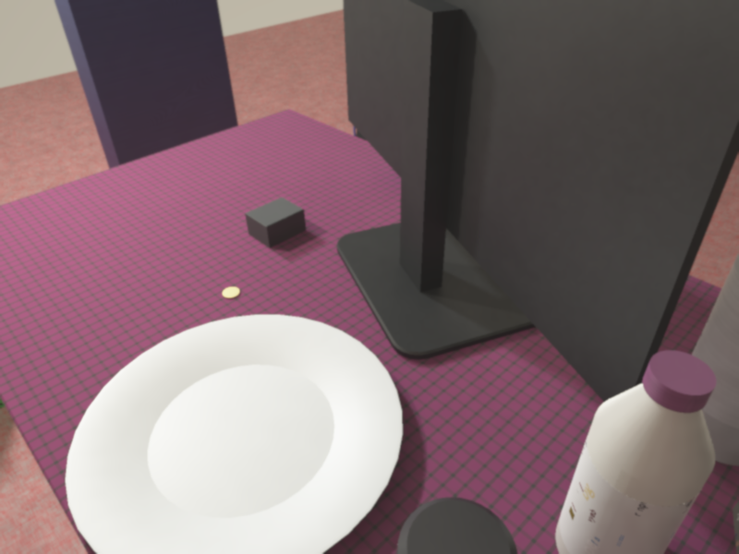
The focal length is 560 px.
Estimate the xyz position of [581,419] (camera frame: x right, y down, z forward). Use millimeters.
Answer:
(175, 118, 465)

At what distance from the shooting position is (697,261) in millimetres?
2181

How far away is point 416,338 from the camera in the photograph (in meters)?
0.532

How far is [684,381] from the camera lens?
0.895 ft

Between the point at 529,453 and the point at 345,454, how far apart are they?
0.473 feet

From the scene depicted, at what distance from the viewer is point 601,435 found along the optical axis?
0.307 m

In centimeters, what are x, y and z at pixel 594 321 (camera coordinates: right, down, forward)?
(14.6, 2.9, 36.7)

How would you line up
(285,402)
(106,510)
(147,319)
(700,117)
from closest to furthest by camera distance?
(700,117)
(106,510)
(285,402)
(147,319)

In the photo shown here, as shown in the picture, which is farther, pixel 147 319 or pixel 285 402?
pixel 147 319

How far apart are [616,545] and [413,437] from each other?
0.170 metres

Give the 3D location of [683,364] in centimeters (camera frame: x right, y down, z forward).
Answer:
(15.7, 4.4, 28.2)

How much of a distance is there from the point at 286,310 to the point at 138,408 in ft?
0.566

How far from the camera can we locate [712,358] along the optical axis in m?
0.402

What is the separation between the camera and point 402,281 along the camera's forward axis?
60.3 cm

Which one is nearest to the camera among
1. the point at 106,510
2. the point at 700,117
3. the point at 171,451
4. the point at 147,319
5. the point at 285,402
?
the point at 700,117

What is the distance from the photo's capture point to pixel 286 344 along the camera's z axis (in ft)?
1.730

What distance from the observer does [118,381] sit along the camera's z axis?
487 mm

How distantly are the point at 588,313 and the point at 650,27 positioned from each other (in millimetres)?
175

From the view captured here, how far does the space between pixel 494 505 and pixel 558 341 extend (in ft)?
0.417

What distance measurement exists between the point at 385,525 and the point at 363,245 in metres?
0.338

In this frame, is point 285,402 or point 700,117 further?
point 285,402

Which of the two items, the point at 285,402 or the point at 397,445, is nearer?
the point at 397,445

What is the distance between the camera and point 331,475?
0.419 metres
